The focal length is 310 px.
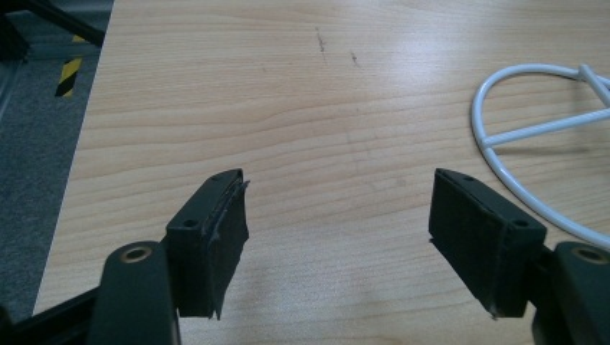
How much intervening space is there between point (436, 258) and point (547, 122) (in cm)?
12.9

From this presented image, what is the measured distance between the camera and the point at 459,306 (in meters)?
0.134

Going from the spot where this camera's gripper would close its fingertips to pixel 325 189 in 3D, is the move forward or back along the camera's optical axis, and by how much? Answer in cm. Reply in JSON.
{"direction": "forward", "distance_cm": 5.0}

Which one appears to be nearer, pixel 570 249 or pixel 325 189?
pixel 570 249

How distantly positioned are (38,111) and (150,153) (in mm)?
1279

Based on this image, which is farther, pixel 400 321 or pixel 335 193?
pixel 335 193

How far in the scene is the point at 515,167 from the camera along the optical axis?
0.176 m

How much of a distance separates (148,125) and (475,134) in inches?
7.57

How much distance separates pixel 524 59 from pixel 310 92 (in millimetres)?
167

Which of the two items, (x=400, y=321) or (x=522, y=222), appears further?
(x=400, y=321)

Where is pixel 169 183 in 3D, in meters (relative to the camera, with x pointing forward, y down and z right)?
(0.160, 0.005, -0.070)

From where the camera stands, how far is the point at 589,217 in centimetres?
16.1

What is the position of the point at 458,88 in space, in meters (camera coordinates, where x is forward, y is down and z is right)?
(0.210, -0.057, 0.103)

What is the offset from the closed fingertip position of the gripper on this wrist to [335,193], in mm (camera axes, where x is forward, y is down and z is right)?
(48, 3, 6)

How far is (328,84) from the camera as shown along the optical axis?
0.206 meters

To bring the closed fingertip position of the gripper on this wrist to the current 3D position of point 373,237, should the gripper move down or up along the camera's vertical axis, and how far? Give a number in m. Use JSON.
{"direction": "down", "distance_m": 0.024}

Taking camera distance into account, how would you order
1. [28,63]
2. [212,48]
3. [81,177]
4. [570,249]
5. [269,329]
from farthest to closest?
1. [28,63]
2. [212,48]
3. [81,177]
4. [269,329]
5. [570,249]

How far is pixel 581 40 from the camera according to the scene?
248mm

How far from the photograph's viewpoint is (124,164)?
0.165 meters

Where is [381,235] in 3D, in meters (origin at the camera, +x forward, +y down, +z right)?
(0.151, 0.030, 0.037)

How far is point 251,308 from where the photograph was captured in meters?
0.130

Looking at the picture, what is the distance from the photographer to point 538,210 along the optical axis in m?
0.159

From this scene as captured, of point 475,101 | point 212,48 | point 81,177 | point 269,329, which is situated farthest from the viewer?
point 212,48

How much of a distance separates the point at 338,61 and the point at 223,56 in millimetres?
80

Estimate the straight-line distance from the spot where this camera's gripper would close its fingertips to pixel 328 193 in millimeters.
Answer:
48

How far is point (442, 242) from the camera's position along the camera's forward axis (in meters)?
0.096

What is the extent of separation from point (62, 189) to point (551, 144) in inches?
45.45
